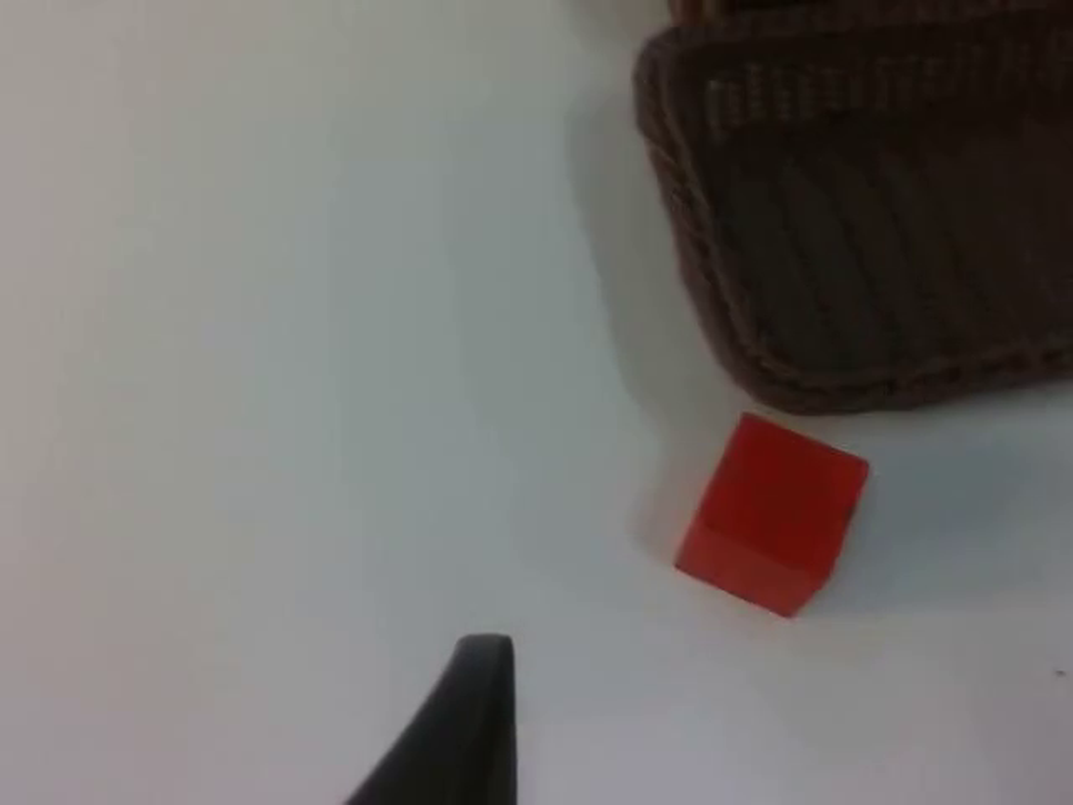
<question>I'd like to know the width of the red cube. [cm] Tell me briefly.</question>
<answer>Just about 4.9 centimetres.</answer>
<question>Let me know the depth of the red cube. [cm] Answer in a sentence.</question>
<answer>I'd say 35.3 centimetres.</answer>
